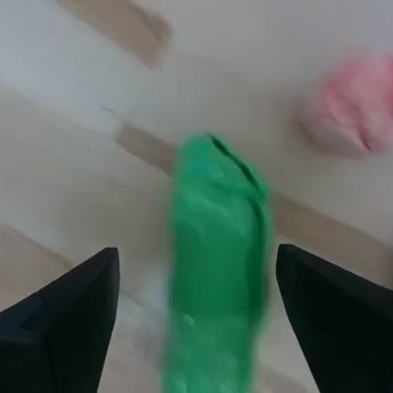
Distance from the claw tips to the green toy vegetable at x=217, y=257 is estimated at 0.017 meters.
